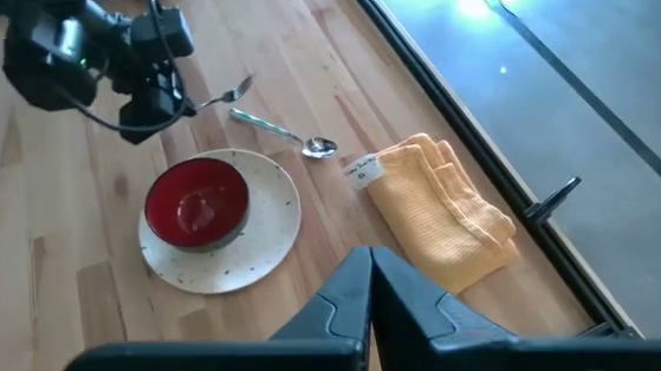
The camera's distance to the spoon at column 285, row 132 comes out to 57.1 centimeters.
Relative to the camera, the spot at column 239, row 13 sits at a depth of 71.9 centimeters.
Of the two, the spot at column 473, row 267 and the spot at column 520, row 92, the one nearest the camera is the spot at column 473, row 267.
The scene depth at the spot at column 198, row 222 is 46.9 centimeters.
